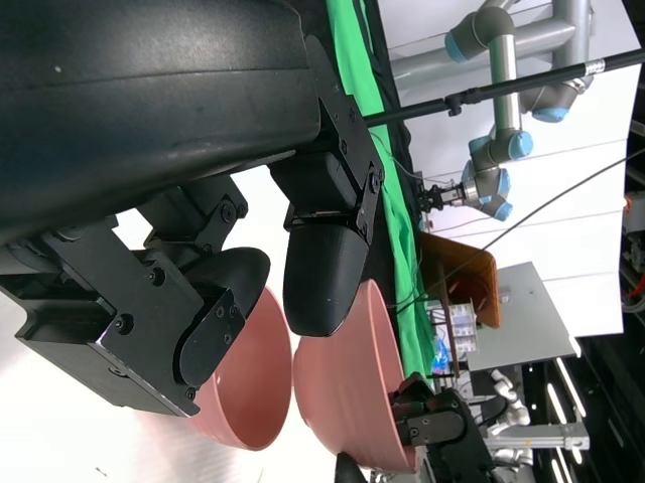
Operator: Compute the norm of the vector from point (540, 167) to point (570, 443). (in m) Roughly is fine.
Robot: 1.71 m
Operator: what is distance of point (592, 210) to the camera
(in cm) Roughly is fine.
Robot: 205 cm
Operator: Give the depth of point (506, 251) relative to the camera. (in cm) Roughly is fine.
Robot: 221 cm
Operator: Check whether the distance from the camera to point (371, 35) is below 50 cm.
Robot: no
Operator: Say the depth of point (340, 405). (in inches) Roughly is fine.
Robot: 8 in
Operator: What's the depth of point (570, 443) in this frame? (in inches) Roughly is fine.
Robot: 95 in
